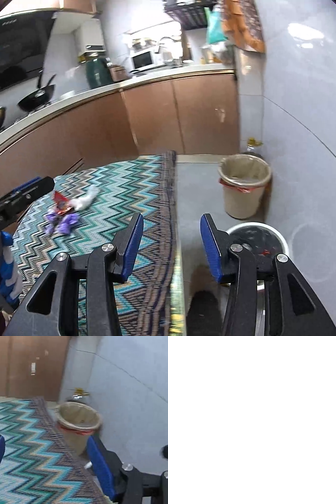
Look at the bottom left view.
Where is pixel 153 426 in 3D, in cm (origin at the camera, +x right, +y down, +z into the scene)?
(27.9, 3.2, 56.9)

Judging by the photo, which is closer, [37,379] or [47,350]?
[47,350]

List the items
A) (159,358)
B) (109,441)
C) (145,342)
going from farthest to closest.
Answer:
(109,441), (145,342), (159,358)

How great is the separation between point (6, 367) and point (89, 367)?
64.8cm

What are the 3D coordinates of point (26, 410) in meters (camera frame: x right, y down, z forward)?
(-0.178, -0.026, 0.456)

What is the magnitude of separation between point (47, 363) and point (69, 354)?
18.8 centimetres

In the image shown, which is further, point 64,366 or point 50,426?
point 64,366

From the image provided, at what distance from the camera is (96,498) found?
287 mm

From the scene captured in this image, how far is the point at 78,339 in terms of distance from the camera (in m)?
0.94

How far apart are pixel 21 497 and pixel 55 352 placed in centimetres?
108.9

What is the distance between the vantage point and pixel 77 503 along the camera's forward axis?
26.8cm

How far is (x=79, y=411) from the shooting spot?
1029 millimetres

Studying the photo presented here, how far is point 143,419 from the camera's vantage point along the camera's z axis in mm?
625

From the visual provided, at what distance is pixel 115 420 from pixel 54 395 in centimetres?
70.5

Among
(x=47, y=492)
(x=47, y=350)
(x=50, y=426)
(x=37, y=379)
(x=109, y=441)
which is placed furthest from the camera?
(x=37, y=379)

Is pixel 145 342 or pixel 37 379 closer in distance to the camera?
pixel 145 342

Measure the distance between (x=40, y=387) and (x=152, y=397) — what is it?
93.7cm

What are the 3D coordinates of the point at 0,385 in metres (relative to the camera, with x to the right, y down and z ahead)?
(-0.673, -0.276, 1.102)

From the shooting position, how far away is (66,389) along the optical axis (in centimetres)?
119.0

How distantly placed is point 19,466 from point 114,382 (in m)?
0.68

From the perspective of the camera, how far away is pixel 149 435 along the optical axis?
1.923 ft

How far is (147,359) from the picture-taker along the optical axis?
0.58 metres

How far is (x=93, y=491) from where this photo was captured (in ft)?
0.99
